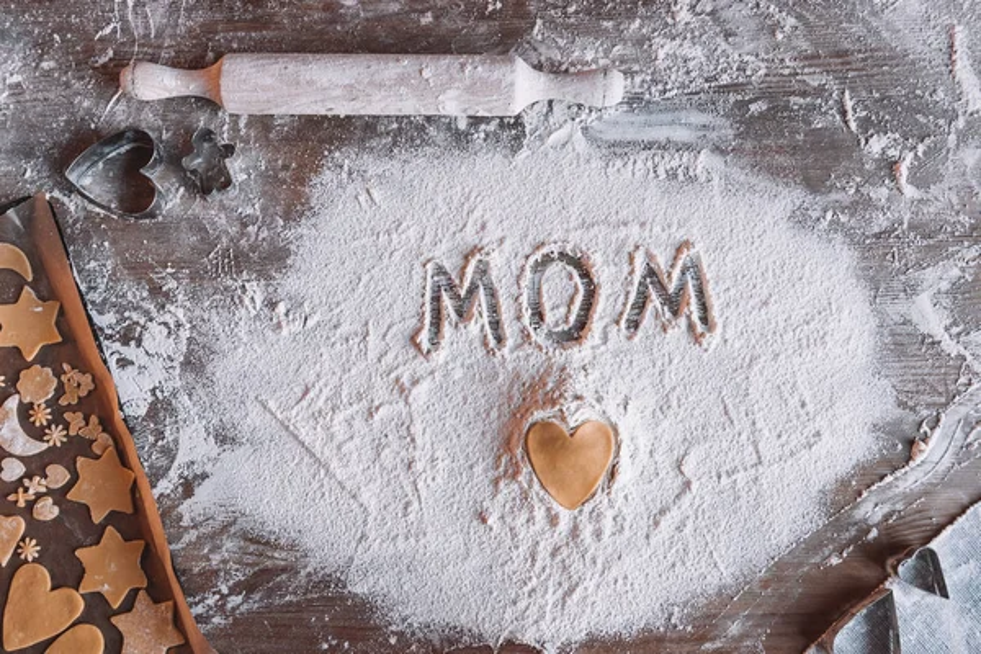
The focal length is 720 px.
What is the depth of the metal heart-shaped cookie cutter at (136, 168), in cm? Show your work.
Opposite edges: (92, 143), (157, 217)
Actual span across the line of sight ≈ 11.4 cm
Span in pixels = √((157 - 92)² + (217 - 143)²) = 98 px
Depth = focal length · actual span / span in pixels = 720 · 11.4 / 98 = 83.8 cm
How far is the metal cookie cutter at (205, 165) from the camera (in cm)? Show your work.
Opposite edges: (206, 127), (206, 195)
Actual span across the line of sight ≈ 7.7 cm
Span in pixels = 195 - 127 = 68 px
Depth = focal length · actual span / span in pixels = 720 · 7.7 / 68 = 81.5 cm
